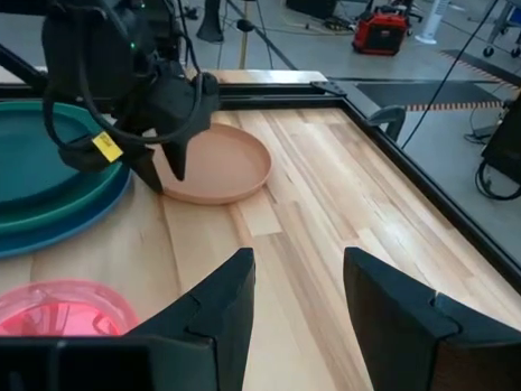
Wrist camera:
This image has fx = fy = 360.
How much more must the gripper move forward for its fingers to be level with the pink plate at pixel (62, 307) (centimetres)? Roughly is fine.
18 centimetres.
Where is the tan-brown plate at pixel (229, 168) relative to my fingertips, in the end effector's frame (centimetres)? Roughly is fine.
7 centimetres left; 9 centimetres down; 42 centimetres forward.
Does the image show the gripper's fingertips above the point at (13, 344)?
Yes.
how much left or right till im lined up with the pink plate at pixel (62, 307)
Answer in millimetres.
202 millimetres left.
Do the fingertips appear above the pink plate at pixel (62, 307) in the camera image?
Yes.
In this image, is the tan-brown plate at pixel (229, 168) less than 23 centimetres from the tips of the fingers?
No.
